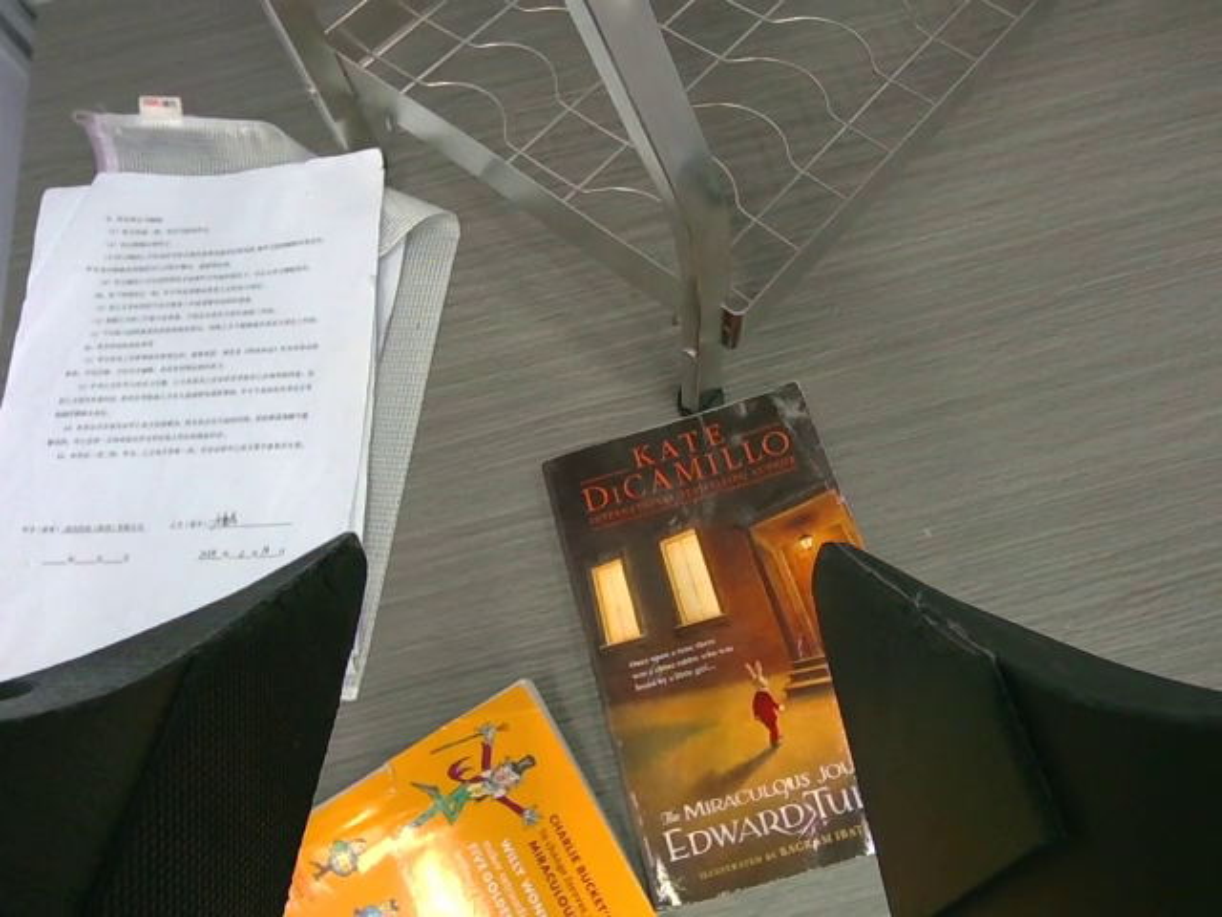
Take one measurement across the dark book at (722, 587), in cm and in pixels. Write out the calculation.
Real span ≈ 19.5 cm
Opposite edges: (680, 421), (796, 872)
Apparent span = √((796 − 680)² + (872 − 421)²) = 466 px
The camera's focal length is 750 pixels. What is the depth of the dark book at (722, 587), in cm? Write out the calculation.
Distance from the camera = focal length × real span / apparent span = 750 × 19.5 / 466 = 31.4 cm
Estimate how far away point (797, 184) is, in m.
0.39
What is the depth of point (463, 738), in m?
0.31
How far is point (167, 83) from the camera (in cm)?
50.1
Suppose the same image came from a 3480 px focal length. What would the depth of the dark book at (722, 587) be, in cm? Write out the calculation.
Distance from the camera = focal length × real span / apparent span = 3480 × 19.5 / 466 = 145.6 cm
